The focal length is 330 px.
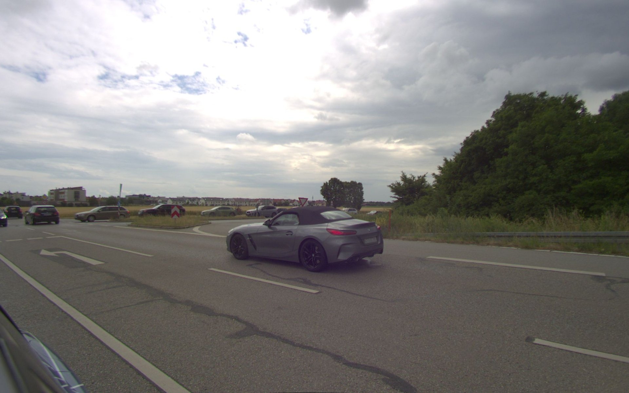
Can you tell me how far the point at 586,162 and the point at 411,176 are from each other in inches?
1041

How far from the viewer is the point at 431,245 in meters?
6.38

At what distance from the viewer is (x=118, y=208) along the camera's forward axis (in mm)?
29304

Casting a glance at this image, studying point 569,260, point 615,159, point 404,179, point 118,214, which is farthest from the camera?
point 404,179

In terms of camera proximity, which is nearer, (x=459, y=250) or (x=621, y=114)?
(x=459, y=250)

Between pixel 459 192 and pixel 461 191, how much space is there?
261mm

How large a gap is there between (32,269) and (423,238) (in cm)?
912

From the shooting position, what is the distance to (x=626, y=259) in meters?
7.52

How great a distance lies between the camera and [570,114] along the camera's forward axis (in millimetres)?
21228

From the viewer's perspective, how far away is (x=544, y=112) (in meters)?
22.0

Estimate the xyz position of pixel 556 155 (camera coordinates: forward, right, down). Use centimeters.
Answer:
(1814, 1370, -217)

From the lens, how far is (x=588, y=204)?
16609 mm

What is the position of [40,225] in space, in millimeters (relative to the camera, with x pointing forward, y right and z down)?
(25778, -21255, 2298)

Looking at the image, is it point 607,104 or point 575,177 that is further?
point 607,104

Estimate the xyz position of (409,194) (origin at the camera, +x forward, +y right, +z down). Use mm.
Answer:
(43471, 13253, -122)

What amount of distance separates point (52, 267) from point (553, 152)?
22900mm

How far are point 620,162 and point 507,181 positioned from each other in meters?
5.17

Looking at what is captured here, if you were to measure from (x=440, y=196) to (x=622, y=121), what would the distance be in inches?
459

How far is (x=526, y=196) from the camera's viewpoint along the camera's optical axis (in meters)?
19.1

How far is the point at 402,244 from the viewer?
5681mm

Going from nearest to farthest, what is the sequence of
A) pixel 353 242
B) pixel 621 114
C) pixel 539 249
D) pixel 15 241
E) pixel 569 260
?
pixel 353 242, pixel 569 260, pixel 539 249, pixel 15 241, pixel 621 114

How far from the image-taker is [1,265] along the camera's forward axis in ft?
28.0

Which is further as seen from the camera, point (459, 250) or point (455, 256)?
point (459, 250)
